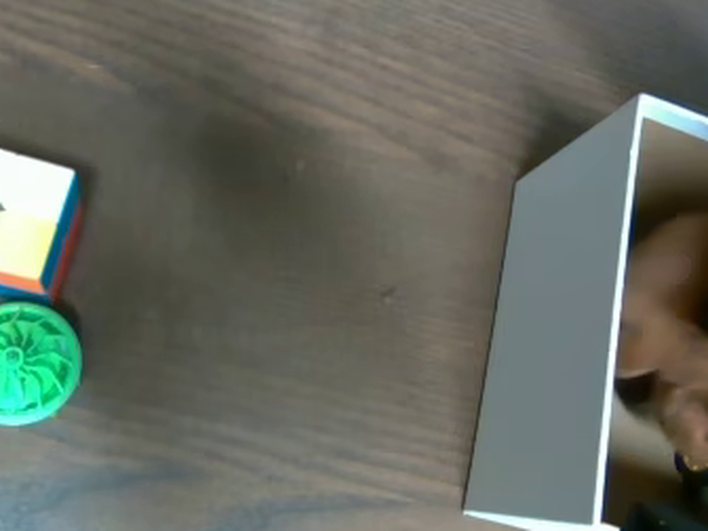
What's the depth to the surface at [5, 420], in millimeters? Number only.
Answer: 264
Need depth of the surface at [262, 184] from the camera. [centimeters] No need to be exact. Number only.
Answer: 35
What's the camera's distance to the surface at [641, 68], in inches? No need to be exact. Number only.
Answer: 18
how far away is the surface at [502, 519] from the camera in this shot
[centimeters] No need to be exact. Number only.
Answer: 31
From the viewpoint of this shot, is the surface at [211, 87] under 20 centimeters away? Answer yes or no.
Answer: no
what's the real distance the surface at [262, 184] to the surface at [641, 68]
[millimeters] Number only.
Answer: 267
